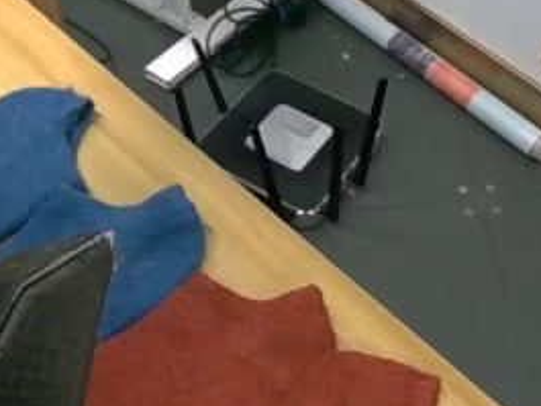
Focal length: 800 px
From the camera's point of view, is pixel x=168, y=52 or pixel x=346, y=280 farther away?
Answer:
Pixel x=168, y=52 lies farther out.
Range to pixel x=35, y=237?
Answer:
16.8 inches, roughly.
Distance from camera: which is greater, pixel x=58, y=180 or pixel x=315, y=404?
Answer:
pixel x=58, y=180
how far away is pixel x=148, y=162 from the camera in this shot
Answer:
It's about 18.1 inches away.
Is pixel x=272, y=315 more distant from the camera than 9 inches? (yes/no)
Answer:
Yes
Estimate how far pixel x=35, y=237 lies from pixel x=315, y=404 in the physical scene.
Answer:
My estimate is 6.7 inches.
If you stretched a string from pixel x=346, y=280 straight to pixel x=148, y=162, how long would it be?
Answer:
Best guess: 5.2 inches.
